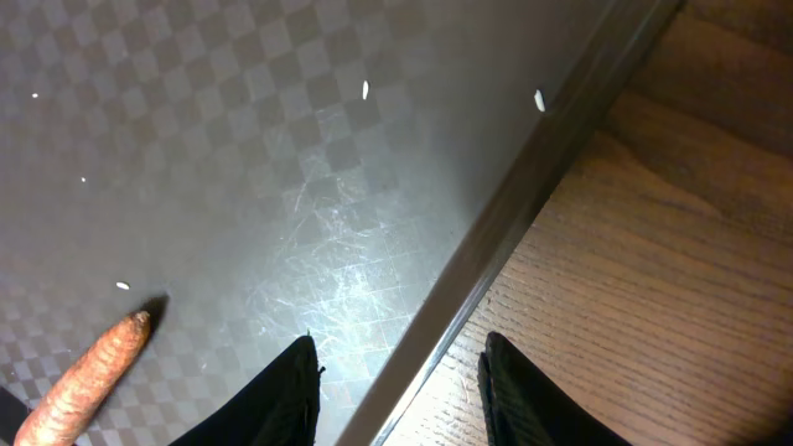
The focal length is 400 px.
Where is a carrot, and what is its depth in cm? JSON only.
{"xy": [53, 426], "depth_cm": 20.9}
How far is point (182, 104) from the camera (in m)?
0.17
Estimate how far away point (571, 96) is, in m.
0.13
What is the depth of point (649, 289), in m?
0.14
